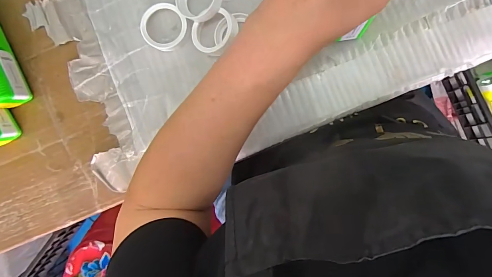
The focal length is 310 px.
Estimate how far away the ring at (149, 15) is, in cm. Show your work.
Edge pixels: (163, 2), (163, 51)
Actual size ≈ 5.5 cm
Size in pixels = 51 - 2 = 49 px
Depth = focal length × actual size / size in pixels = 310 × 5.5 / 49 = 34.8 cm
